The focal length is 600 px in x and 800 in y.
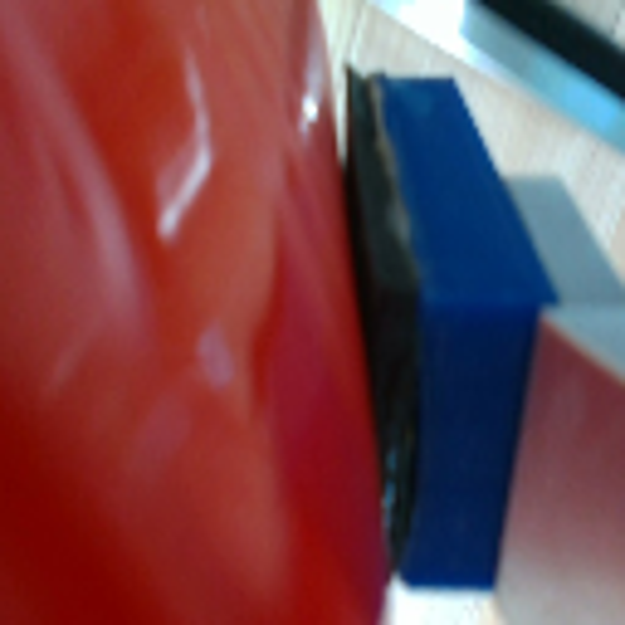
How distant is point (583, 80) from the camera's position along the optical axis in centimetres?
28.5

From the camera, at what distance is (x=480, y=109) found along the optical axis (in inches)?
12.65

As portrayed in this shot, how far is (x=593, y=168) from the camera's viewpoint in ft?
1.106

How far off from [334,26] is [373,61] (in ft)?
0.078

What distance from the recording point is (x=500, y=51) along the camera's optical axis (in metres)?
0.280

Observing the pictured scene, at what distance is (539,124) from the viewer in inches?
12.89

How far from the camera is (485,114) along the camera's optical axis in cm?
32.3

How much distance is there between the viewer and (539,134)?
329 mm

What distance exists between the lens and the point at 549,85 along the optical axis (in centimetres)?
28.5

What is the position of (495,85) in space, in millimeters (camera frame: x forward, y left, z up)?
(319, -96, 89)

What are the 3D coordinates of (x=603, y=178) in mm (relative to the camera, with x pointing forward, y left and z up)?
(339, -161, 55)

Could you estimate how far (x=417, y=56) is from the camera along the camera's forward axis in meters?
0.311

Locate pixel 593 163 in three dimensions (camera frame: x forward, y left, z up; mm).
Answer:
(337, -155, 61)
